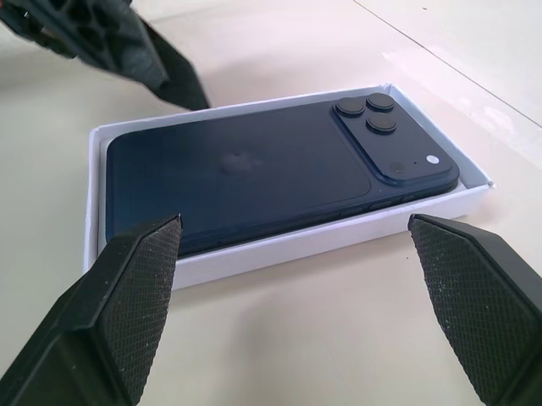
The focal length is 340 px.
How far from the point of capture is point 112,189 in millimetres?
151

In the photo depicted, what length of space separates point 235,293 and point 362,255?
2.34 inches

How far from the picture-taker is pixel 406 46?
319 millimetres

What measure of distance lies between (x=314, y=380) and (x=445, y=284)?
6.3 centimetres

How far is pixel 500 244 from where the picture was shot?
0.230ft

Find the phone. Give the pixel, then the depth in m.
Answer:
(253, 168), 0.160 m

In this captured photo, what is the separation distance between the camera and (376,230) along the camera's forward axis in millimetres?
154

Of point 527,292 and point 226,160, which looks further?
point 226,160

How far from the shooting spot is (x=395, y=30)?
1.115 feet

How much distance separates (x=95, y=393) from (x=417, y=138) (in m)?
0.176

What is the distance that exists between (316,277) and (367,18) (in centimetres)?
32.5

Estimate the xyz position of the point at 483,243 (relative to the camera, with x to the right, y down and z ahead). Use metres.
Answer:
(0.046, 0.009, 0.071)

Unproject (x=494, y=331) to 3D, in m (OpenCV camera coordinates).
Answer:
(0.044, 0.025, 0.065)

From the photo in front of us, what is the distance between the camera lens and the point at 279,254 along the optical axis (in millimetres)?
145

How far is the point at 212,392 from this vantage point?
0.115m

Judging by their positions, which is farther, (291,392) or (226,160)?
(226,160)

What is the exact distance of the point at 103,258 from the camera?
6.9 centimetres

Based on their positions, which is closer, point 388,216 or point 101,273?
point 101,273
